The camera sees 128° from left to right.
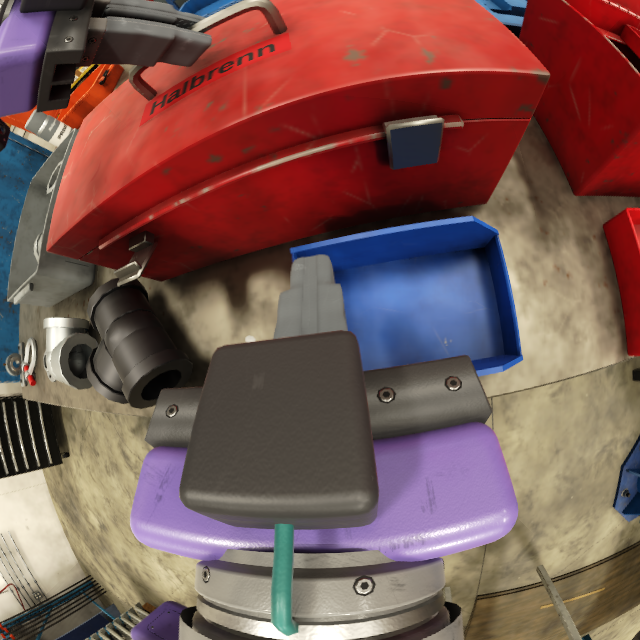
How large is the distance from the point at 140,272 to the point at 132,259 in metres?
0.035

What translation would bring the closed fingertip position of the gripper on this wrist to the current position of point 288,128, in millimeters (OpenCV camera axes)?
(-14, -79, -27)

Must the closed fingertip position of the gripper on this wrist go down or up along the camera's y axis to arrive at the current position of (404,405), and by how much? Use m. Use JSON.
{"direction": "down", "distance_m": 0.044}

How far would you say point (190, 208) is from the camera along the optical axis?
0.189 meters

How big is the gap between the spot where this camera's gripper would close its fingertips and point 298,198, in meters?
0.087

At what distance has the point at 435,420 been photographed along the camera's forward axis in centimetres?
6.0

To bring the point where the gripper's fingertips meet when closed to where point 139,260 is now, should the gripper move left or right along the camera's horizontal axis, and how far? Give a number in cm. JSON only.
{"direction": "left", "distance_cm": 14.7}

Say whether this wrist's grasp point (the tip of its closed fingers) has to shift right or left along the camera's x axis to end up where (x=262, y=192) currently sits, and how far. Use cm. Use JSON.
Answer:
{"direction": "left", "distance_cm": 3.9}

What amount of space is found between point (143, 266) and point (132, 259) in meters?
0.031

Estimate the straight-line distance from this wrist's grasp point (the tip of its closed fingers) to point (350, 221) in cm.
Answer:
12.9

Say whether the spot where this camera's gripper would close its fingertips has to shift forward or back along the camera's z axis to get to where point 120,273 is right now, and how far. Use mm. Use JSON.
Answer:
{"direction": "forward", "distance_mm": 36}

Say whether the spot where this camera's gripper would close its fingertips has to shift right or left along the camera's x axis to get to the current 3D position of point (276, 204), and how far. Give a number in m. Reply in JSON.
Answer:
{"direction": "left", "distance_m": 0.031}

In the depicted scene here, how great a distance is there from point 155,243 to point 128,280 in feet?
0.133

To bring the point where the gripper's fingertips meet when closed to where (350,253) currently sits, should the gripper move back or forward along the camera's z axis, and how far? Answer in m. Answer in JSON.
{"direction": "forward", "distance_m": 0.068}

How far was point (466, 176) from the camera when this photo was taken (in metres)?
0.189

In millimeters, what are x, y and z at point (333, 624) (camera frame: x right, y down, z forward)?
(2, 50, 28)

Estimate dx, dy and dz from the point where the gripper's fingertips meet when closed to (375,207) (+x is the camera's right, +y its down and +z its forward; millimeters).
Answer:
(52, -76, 80)

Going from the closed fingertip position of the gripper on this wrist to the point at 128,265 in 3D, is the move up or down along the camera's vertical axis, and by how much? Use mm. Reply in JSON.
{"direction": "up", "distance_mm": 19}

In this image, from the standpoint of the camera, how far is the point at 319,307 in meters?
0.113

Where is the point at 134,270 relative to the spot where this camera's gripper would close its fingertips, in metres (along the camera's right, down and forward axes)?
(-0.144, -0.016, 0.034)
